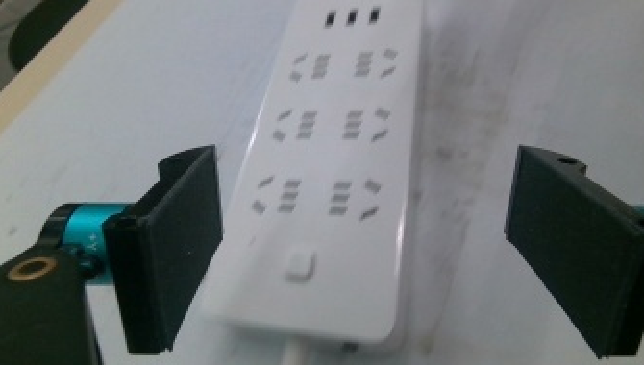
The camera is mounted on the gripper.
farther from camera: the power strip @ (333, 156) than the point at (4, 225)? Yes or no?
no
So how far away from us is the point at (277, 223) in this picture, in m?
0.195 m.
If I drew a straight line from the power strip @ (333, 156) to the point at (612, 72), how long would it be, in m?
I'd say 0.161 m.
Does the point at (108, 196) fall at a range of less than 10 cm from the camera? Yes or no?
no
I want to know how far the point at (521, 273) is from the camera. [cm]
Its depth is about 18.4 cm.
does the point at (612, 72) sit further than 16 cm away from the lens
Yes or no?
yes
